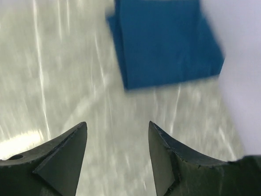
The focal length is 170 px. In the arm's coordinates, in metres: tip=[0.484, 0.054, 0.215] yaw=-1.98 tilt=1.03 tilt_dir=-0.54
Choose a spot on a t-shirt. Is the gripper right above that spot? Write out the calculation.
T-shirt: at (166, 42)
Going straight down, the gripper lands at: (99, 128)
Gap right in the image ≈ 0.139 m
Gap up in the image ≈ 0.189 m
Image right, in the arm's axes = (cos(yaw), sin(yaw)) = (cos(-1.98), sin(-1.98)) = (-0.398, -0.917)
Image up, in the arm's axes = (-sin(yaw), cos(yaw)) = (0.917, -0.398)
Move = gap right × image right + gap up × image up = 0.139 × (-0.398, -0.917) + 0.189 × (0.917, -0.398) = (0.118, -0.203) m
Goal = tip + move = (0.484, 0.054) + (0.118, -0.203) = (0.602, -0.149) m
Length of the move = √(0.118² + (-0.203)²) = 0.235 m
Lined up (within 0.02 m)? 0.235 ≥ 0.02, so no
